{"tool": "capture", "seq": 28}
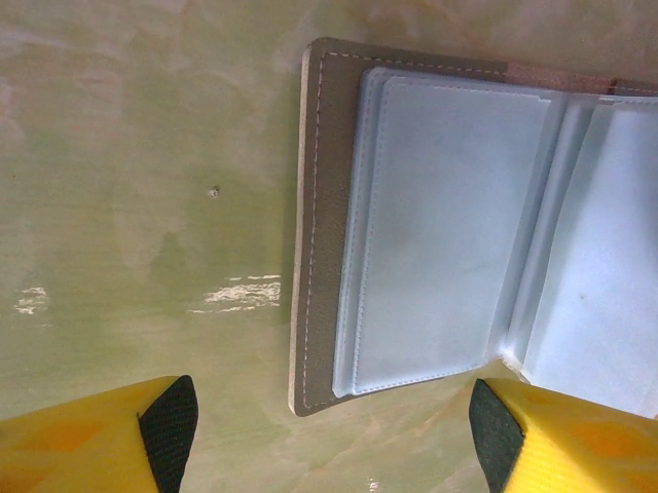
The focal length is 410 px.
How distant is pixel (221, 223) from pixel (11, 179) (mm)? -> 43 mm.
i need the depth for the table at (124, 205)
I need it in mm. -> 91 mm.
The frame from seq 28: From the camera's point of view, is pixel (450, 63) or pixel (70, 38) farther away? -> Pixel (450, 63).
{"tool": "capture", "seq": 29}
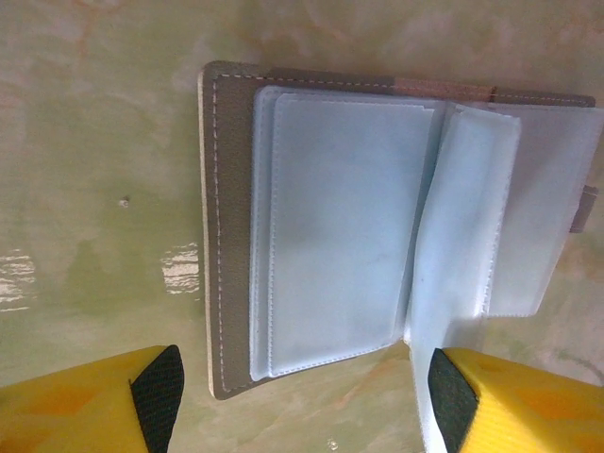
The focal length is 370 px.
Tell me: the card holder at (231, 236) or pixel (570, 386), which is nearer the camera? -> Pixel (570, 386).
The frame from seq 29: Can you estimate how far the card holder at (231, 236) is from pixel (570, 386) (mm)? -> 84 mm.
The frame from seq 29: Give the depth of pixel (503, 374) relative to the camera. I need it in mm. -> 73 mm.
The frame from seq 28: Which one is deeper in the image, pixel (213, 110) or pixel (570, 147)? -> Pixel (570, 147).
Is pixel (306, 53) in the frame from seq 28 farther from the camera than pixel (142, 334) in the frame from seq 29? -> No.
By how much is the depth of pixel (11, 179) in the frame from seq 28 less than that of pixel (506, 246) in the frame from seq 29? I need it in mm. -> 73 mm.
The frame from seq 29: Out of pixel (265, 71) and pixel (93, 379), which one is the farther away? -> Pixel (265, 71).
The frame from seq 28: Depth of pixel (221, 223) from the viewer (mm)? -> 101 mm.
